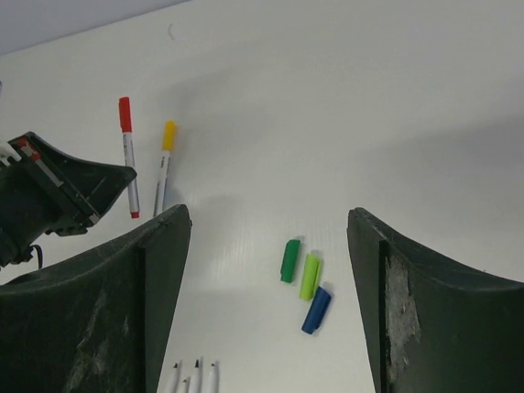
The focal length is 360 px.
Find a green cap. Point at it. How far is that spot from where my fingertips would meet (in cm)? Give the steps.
Where the fingertips would meet: at (275, 211), depth: about 14.9 cm
Green cap: at (292, 246), depth: about 35.1 cm
Forward = object depth - fingertip depth = 35.1 - 14.9 = 20.2 cm
Right of the fingertips: about 1.3 cm
Down from the fingertips: about 5.7 cm
Total distance = sqrt(forward^2 + right^2 + down^2) = sqrt(20.2^2 + 1.3^2 + 5.7^2) = 21.0 cm
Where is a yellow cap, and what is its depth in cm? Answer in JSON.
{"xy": [170, 127], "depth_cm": 46.2}
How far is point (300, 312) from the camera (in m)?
0.334
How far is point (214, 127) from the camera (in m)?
0.449
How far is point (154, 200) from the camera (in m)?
0.436
